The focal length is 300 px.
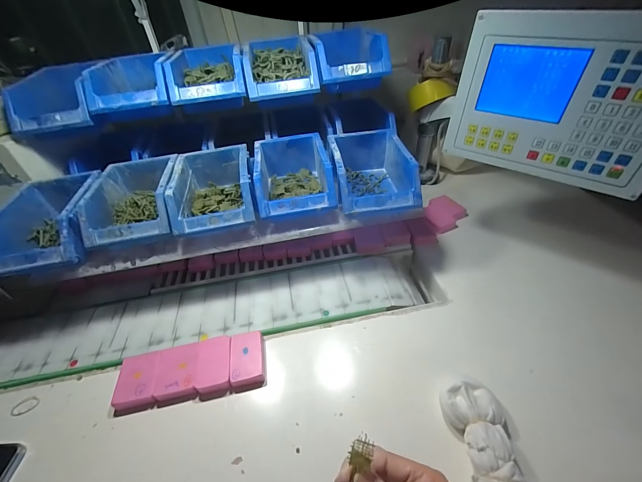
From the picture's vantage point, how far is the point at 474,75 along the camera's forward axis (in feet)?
1.356

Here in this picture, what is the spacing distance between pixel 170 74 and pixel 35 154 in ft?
0.913

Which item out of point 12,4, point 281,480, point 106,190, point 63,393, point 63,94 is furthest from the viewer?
point 12,4

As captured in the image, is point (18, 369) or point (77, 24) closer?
point (18, 369)

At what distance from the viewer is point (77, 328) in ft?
1.594

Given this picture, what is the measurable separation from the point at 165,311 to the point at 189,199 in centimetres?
19.3

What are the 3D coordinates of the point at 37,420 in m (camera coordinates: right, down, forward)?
(-0.369, 0.234, 0.386)

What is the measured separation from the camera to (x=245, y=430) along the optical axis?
0.362 m

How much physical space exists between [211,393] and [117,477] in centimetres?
12.2

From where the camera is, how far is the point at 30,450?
1.186 ft

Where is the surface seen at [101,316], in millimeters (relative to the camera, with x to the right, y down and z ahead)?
(-372, 128, 503)

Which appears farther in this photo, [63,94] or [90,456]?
[63,94]

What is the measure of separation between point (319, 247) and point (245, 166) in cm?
20.6

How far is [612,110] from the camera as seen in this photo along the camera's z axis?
0.347m

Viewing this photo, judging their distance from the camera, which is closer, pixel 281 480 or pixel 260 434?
pixel 281 480

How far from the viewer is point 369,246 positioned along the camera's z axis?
573 millimetres

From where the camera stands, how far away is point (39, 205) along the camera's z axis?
0.500 m

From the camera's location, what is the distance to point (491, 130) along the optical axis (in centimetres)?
43.5

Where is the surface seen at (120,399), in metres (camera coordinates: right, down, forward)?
(-0.263, 0.207, 0.388)

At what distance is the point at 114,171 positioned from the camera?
0.524 meters

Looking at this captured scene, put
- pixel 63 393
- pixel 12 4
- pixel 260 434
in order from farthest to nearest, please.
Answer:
pixel 12 4 > pixel 63 393 > pixel 260 434

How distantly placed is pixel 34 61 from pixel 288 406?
116.1 cm

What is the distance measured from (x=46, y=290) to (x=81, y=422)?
27.5 centimetres
